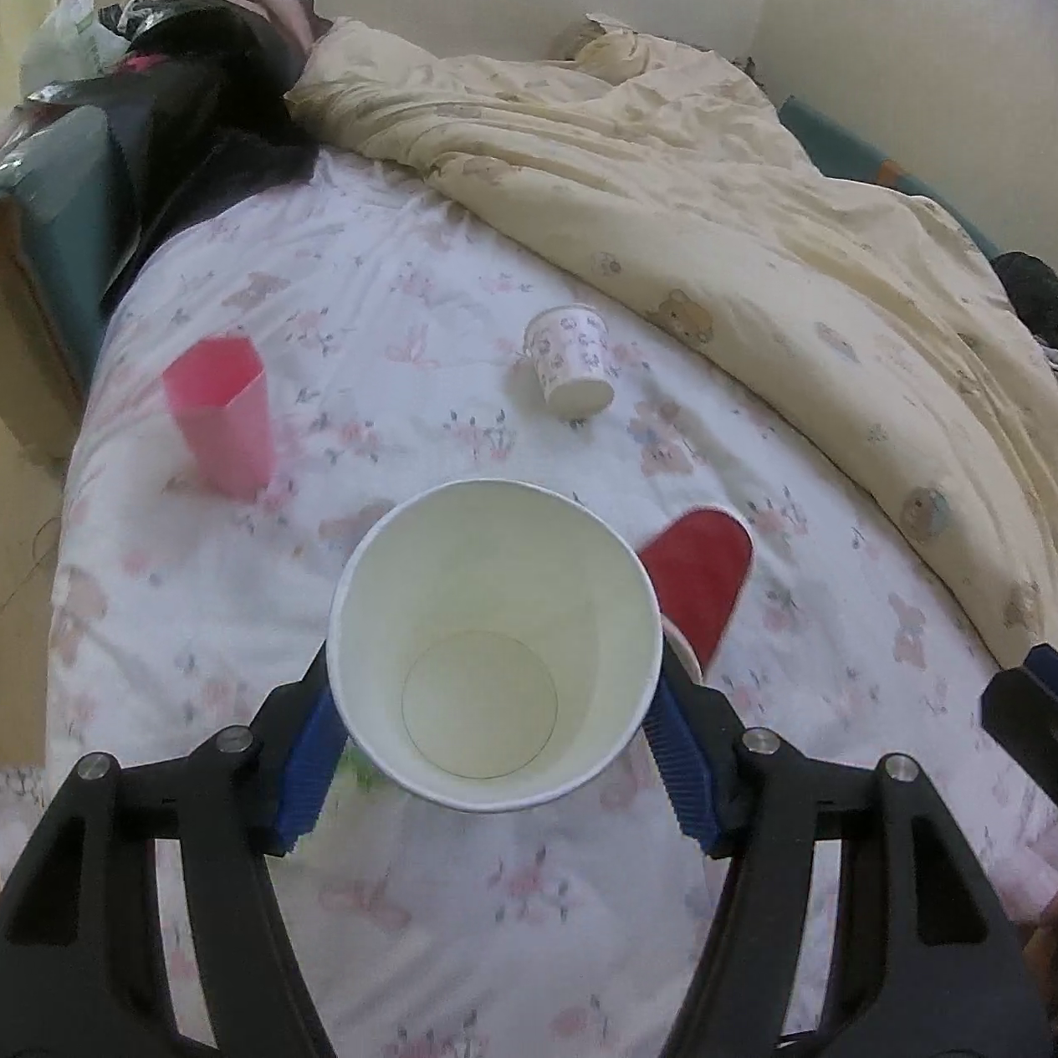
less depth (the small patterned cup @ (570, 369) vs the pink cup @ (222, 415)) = pink cup
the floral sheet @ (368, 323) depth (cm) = 41.6
